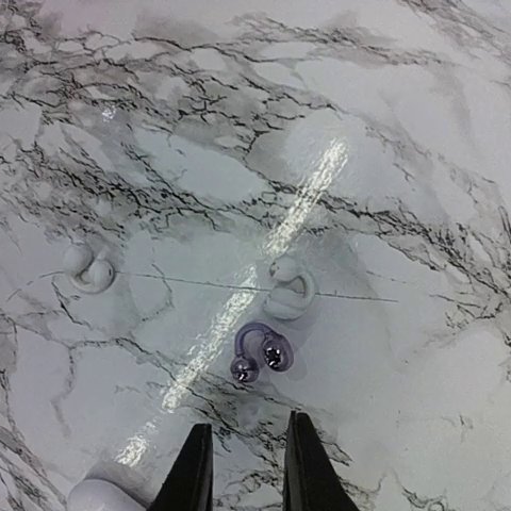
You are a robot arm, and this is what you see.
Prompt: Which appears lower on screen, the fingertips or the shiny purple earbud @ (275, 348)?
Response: the fingertips

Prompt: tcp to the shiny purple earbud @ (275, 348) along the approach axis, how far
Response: approx. 6 cm

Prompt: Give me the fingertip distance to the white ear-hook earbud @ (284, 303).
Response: approx. 8 cm

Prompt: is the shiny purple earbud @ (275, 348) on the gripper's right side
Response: yes

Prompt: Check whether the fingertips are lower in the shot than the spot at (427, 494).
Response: no

